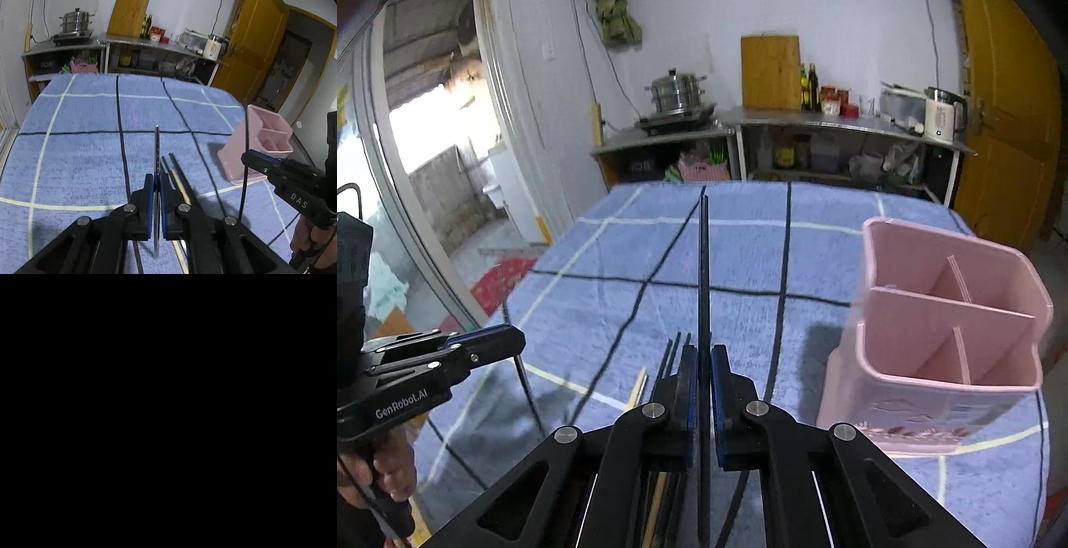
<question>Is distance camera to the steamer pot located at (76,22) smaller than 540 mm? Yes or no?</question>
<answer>no</answer>
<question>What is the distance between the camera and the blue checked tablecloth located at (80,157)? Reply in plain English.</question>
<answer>Estimated at 232 mm.</answer>
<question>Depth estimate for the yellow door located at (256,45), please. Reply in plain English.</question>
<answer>The yellow door located at (256,45) sits about 1261 mm away.</answer>
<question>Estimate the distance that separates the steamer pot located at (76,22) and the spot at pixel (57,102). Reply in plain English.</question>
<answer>Estimated: 1008 mm.</answer>
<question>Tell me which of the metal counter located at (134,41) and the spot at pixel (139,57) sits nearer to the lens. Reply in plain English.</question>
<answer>Looks like the metal counter located at (134,41).</answer>
